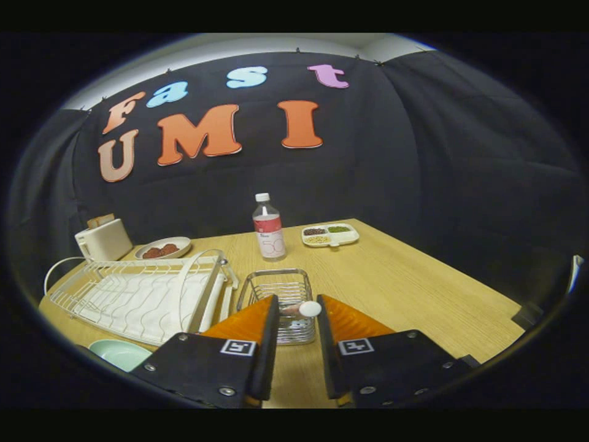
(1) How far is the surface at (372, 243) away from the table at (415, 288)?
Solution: 205mm.
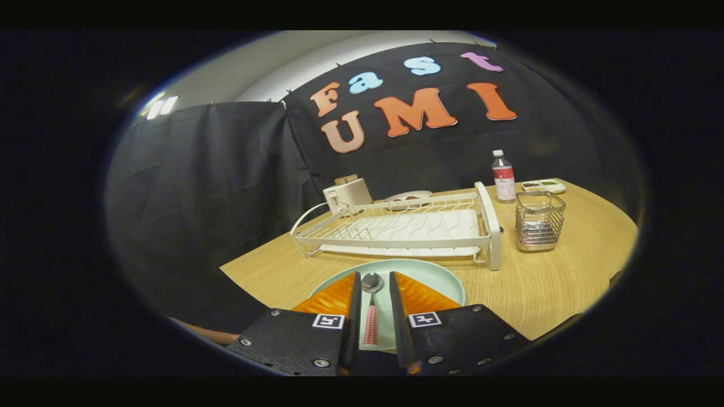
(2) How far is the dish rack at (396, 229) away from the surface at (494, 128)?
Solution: 653mm.
